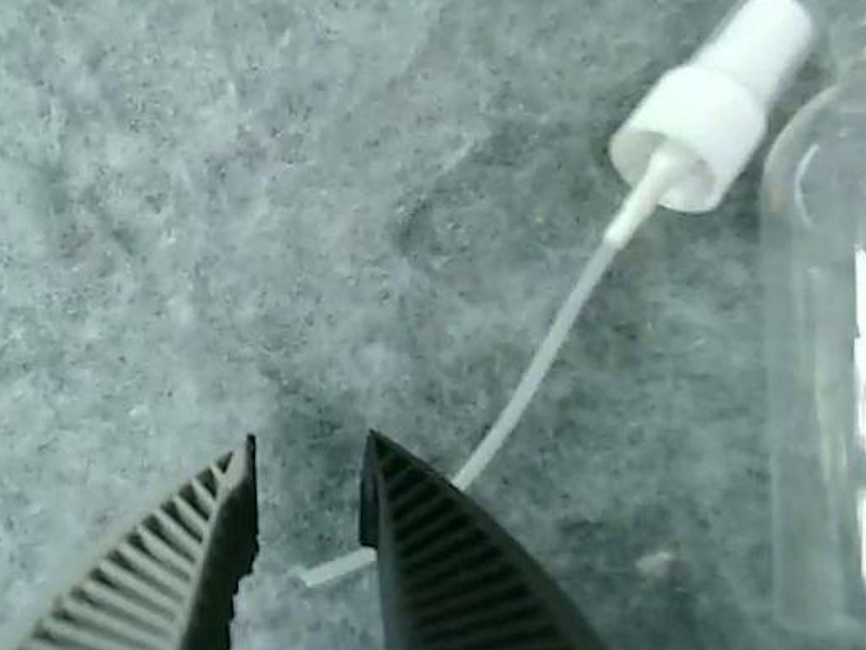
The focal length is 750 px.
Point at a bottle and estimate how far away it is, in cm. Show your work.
Pixel: (819, 163)
Edge pixels: (818, 96), (818, 630)
Apparent size = 630 - 96 = 534 px
True size: about 10.0 cm
Depth = focal length * true size / apparent size = 750 * 10.0 / 534 = 14.0 cm
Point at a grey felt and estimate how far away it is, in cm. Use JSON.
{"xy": [133, 220], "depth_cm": 16.2}
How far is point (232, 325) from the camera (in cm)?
15.5
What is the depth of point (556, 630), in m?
0.089
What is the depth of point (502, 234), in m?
0.151
